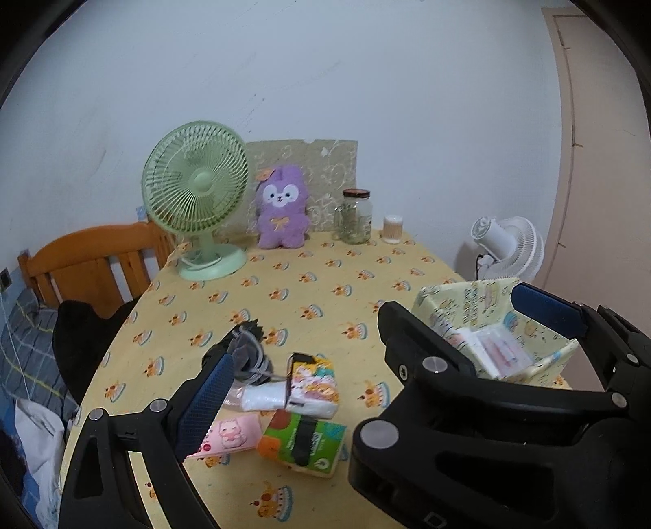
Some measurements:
**Measure how much further back the small container @ [393, 229] is relative to the green-orange pack @ [303, 442]. Roughly is fine. Reply in plain English.**
The front-to-back separation from the green-orange pack @ [303, 442] back to the small container @ [393, 229] is 47 cm.

**closer to camera: the white pack @ [265, 397] or the purple plush rabbit @ [283, 208]? Reply in plain English.**
Between the white pack @ [265, 397] and the purple plush rabbit @ [283, 208], the one more in the foreground is the white pack.

**Can you see whether the yellow printed fabric box @ [460, 303] or the green desk fan @ [197, 195] is farther from the camera? Reply in plain English.**
Measured from the camera, the farther of the yellow printed fabric box @ [460, 303] and the green desk fan @ [197, 195] is the green desk fan.

**The pink pack @ [232, 438]: more than 10 cm from the lens or not?**
yes

**The cartoon tissue pack @ [313, 387] and the spot at [240, 223]: which one is nearer to the camera? Reply in plain English.**
From the camera's viewpoint, the closer of the cartoon tissue pack @ [313, 387] and the spot at [240, 223] is the cartoon tissue pack @ [313, 387].

**What's the camera's distance to the spot at [356, 362]? Roughly is fine. Reply in plain English.**
The camera sees the spot at [356, 362] at a depth of 31 cm.

**Roughly how far is the white pack @ [265, 397] from the yellow printed fabric box @ [460, 303] in the actual scene? Roughly is fine. Reply in plain English.**
As the crow flies, the white pack @ [265, 397] to the yellow printed fabric box @ [460, 303] is 27 cm.

**Check if the spot at [227, 115] is closer to camera than the spot at [316, 488].**
no

